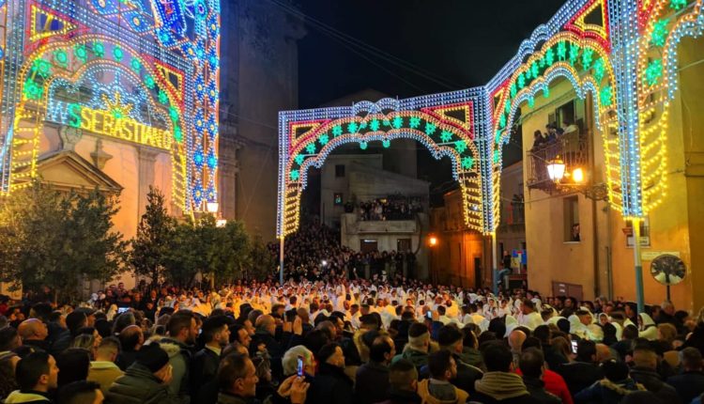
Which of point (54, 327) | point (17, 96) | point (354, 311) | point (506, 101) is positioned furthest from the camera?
point (506, 101)

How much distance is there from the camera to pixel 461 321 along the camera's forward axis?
38.4 ft

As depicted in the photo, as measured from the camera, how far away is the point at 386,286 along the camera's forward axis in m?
22.3

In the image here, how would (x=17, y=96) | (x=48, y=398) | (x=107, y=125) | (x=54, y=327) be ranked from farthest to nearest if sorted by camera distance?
1. (x=107, y=125)
2. (x=17, y=96)
3. (x=54, y=327)
4. (x=48, y=398)

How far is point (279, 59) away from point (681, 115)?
3132 cm

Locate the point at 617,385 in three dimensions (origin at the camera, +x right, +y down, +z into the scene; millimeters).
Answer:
(2258, 1563, 4508)

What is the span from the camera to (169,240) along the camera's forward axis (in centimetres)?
1878

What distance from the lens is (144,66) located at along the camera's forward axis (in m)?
19.6

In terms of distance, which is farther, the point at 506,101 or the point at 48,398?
the point at 506,101

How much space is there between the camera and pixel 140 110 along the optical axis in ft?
71.8

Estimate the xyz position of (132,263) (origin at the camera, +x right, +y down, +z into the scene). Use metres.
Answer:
(-7.29, 2.04, 17.59)

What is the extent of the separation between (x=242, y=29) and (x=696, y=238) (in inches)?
1152

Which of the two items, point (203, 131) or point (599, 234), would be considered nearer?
point (599, 234)

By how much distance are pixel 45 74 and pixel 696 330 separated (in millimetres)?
17815

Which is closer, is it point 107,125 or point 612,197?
point 612,197

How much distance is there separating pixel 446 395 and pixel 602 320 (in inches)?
276

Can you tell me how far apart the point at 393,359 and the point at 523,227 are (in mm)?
21764

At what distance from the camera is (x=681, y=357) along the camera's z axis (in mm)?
5199

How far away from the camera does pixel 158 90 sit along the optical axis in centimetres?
2234

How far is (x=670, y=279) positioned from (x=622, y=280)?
3.94 m

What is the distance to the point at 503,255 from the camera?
2805 centimetres

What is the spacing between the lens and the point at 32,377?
394cm

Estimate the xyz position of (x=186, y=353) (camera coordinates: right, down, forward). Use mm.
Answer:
(-1597, 1461, 5102)
